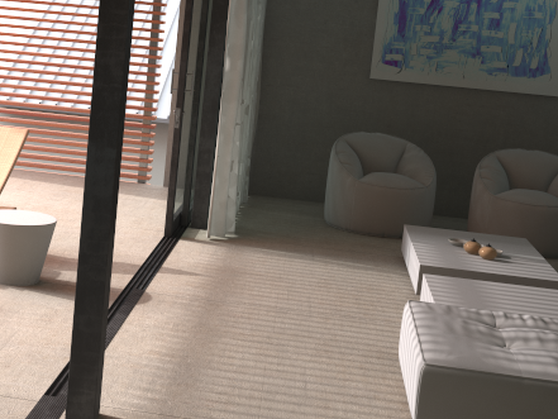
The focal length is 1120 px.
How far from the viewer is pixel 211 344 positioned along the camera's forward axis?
590cm

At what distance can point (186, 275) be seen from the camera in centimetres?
735

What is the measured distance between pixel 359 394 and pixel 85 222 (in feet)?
5.58

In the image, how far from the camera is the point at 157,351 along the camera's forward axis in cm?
568

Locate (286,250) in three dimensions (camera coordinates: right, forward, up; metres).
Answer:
(0.05, 8.51, -0.30)

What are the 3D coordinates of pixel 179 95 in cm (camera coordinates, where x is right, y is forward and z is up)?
(-74, 828, 85)

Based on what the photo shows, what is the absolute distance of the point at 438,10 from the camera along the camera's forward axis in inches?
414

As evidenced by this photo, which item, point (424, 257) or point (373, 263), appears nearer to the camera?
point (424, 257)

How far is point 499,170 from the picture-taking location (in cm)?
971

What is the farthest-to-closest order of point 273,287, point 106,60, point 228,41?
point 228,41
point 273,287
point 106,60

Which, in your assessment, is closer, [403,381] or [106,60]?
[106,60]

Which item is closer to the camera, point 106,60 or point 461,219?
point 106,60

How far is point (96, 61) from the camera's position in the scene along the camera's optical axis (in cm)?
436

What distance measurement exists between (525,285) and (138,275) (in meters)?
2.45

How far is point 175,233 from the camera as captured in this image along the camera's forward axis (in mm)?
8641

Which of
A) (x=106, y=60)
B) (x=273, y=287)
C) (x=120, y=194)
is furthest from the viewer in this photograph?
(x=120, y=194)

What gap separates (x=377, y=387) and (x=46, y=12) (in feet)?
21.4

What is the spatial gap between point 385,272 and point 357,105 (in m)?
2.98

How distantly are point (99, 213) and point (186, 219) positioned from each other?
14.7 ft

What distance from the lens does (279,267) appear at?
25.9 ft

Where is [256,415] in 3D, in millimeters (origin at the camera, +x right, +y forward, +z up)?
(-104, 4949, -898)

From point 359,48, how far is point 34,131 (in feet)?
10.8

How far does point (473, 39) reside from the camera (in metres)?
10.6
